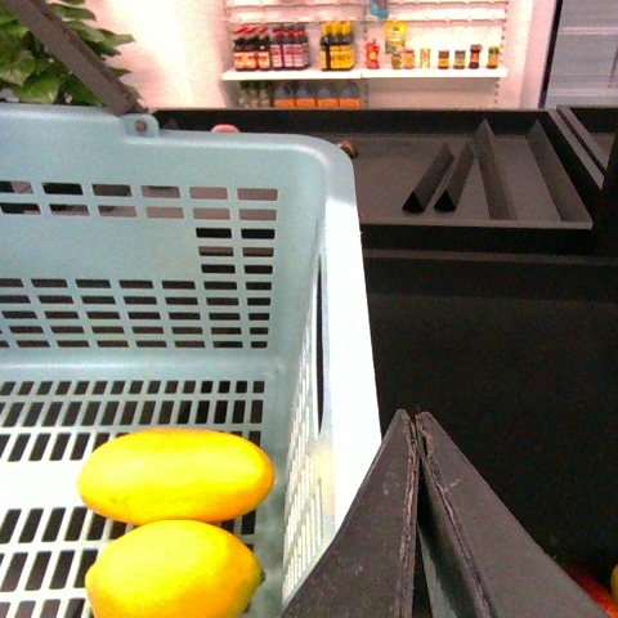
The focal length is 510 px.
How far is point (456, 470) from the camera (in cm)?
8.0
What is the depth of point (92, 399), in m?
0.39
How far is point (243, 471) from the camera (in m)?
0.31
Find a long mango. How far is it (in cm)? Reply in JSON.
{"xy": [175, 475], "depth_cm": 30.0}
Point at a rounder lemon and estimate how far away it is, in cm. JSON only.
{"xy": [171, 572], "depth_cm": 26.3}
